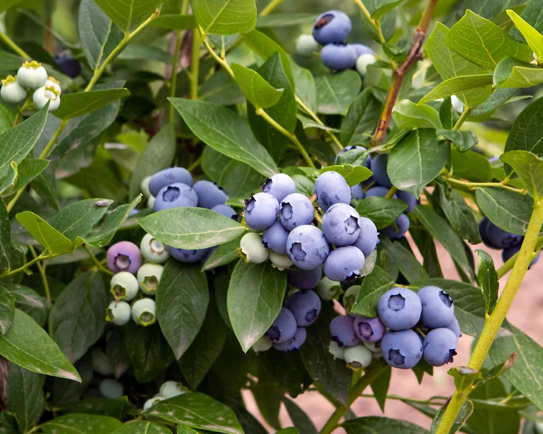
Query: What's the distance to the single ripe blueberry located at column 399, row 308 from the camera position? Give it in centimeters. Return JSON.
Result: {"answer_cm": 33.0}
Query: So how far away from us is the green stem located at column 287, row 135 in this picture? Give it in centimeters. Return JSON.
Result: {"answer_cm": 37.8}
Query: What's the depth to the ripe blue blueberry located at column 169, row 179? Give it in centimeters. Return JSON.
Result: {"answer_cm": 37.0}
